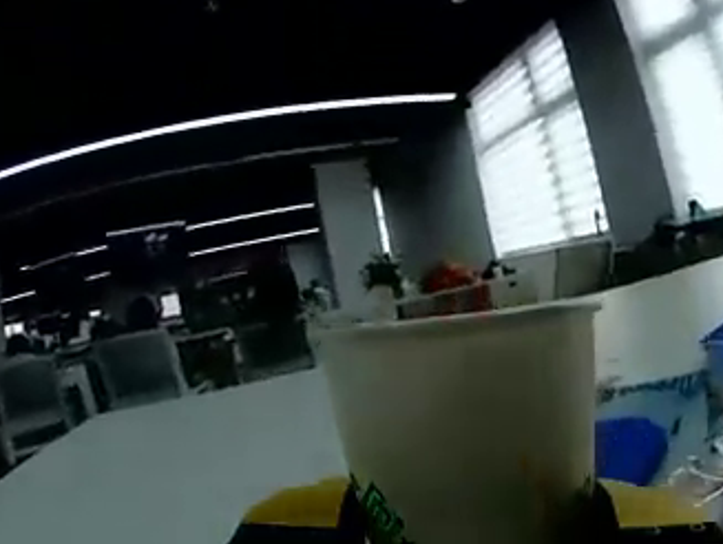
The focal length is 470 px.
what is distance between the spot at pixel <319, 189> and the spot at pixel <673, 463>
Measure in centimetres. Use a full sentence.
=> distance from the spot at pixel <319, 189> to the spot at pixel <673, 463> is roughly 548.0 cm
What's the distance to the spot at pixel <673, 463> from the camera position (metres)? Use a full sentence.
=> The spot at pixel <673, 463> sits 0.199 m from the camera.
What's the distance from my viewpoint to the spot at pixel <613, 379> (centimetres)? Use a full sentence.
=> From the lens, the spot at pixel <613, 379> is about 42.1 cm away.
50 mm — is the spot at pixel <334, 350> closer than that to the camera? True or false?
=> false
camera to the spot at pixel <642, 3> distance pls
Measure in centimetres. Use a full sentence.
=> From the viewpoint of this photo, the spot at pixel <642, 3> is 246.9 cm away.
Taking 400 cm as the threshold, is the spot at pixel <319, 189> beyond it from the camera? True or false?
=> true
